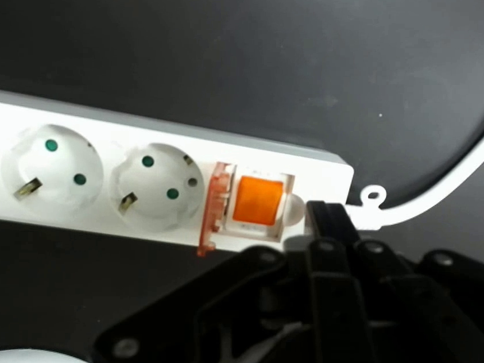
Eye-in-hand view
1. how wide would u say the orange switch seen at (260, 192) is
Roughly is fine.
2 cm
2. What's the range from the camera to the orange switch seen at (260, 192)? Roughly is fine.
19 cm
